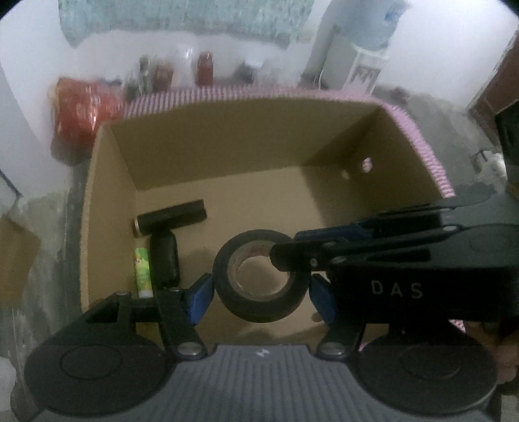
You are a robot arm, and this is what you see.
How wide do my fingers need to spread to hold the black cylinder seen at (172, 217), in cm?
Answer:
2.2 cm
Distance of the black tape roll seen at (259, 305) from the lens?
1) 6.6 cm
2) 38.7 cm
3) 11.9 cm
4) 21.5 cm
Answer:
3) 11.9 cm
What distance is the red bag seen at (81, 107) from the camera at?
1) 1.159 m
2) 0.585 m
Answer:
2) 0.585 m
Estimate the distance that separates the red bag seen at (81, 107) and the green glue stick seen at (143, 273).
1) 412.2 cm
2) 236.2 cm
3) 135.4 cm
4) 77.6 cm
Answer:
4) 77.6 cm
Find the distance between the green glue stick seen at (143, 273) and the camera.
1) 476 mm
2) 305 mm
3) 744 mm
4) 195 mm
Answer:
4) 195 mm
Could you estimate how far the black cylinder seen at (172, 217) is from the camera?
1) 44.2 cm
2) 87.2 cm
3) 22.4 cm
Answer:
3) 22.4 cm
